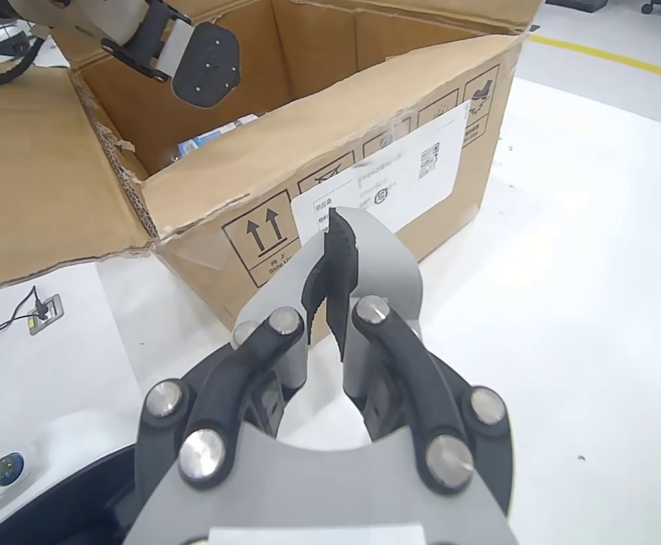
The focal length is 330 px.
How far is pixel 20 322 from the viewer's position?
1079 mm

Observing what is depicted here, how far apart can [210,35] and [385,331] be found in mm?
240

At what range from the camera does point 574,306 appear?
0.804 ft

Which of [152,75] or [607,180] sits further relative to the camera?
[607,180]

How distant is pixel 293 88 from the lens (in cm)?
38.4

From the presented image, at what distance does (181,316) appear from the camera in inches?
11.68

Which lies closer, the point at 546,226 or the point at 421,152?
the point at 421,152

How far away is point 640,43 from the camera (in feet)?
4.993

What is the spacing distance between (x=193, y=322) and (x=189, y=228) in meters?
0.188

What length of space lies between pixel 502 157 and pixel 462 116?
19.9cm

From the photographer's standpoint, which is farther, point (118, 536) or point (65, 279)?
point (65, 279)

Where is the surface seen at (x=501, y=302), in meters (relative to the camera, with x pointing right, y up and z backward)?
(0.133, -0.025, -0.257)

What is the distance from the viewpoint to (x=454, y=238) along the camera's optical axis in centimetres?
29.5

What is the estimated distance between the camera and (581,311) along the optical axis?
0.795ft

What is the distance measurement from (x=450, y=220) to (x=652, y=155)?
0.859ft

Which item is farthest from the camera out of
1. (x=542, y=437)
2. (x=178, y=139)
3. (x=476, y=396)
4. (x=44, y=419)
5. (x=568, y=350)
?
(x=44, y=419)

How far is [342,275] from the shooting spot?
4.09 inches

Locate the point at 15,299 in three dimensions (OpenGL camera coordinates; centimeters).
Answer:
(-112.7, -10.0, -113.9)

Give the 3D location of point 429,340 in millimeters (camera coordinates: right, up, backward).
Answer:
(73, -52, -252)

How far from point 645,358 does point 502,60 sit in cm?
22.2

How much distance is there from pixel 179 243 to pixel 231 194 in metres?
0.028

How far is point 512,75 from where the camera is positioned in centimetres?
19.0

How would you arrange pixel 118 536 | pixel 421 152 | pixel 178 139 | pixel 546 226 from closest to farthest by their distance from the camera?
pixel 421 152 < pixel 546 226 < pixel 178 139 < pixel 118 536
